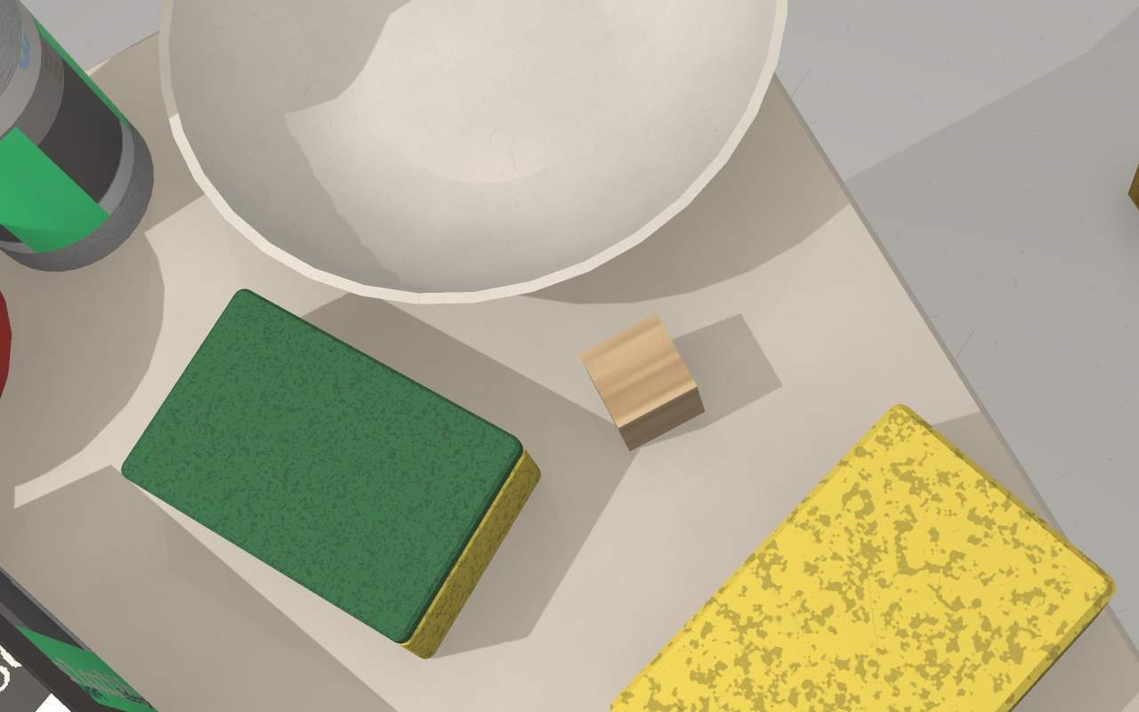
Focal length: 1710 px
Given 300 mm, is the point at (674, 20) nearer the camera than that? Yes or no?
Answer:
No
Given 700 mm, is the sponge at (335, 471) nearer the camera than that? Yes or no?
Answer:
Yes
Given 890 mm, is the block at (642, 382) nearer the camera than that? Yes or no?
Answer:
Yes
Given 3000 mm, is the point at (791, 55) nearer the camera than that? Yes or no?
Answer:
Yes
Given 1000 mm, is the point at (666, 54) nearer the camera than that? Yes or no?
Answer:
Yes
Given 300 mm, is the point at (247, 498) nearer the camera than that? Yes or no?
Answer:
No
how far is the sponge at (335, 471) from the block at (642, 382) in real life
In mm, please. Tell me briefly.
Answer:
Straight line: 82 mm.
